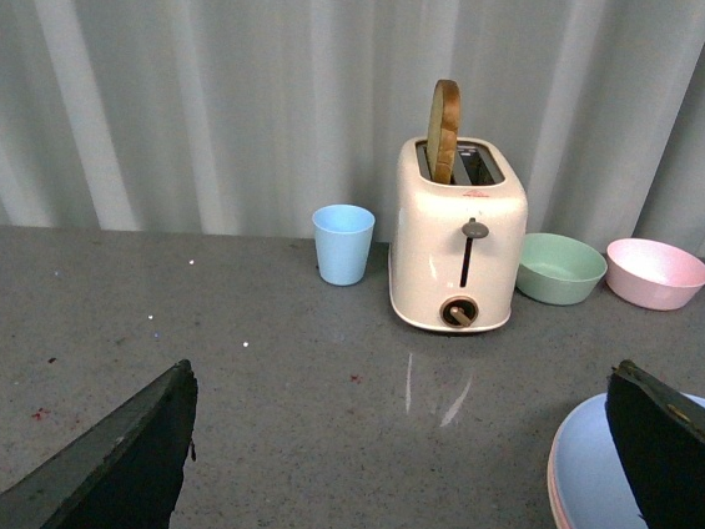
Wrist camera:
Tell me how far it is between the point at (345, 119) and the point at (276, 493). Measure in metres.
0.470 m.
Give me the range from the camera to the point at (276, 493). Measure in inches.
15.2 in.
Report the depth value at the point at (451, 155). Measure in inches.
21.0 in.
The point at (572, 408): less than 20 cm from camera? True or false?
False.
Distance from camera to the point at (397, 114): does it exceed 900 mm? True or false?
False.
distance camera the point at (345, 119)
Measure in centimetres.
66.7 cm.
